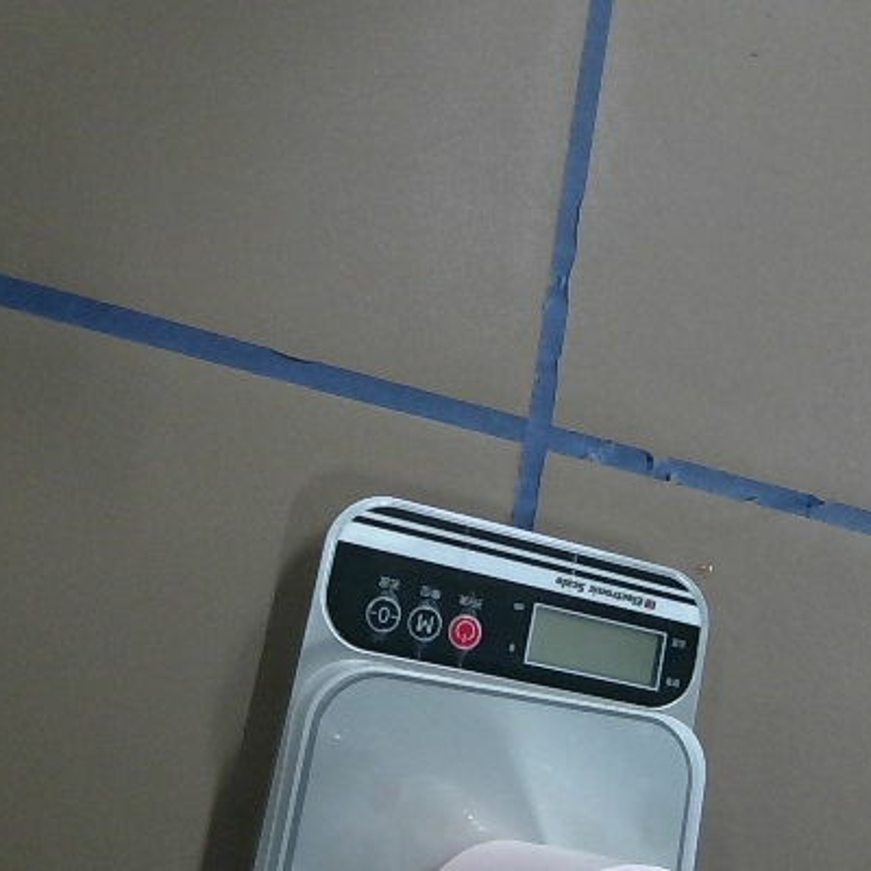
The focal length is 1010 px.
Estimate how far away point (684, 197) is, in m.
0.41
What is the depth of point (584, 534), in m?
0.38
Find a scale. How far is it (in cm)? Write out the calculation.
Pixel: (501, 676)
Endpoints: (277, 765), (692, 856)
Span in the image = √((692 − 277)² + (856 − 765)²) = 425 px
Real span ≈ 14.6 cm
Depth = focal length × real span / span in the image = 1010 × 14.6 / 425 = 34.7 cm
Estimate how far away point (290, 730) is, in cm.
31.5
